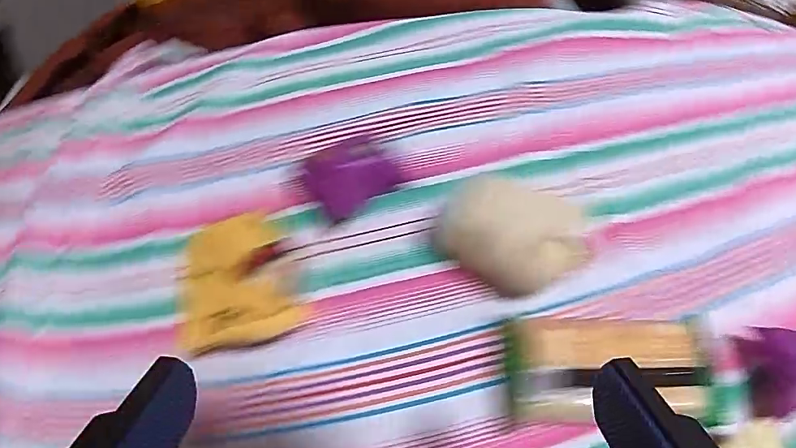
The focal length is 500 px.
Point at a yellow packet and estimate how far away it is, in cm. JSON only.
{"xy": [241, 288], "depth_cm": 23.8}
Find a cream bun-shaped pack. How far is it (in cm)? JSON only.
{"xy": [509, 244], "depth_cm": 24.4}
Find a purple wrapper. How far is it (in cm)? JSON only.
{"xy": [350, 176], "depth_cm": 29.4}
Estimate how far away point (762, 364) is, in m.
0.21
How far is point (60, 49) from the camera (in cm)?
65.4
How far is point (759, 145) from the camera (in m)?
0.32
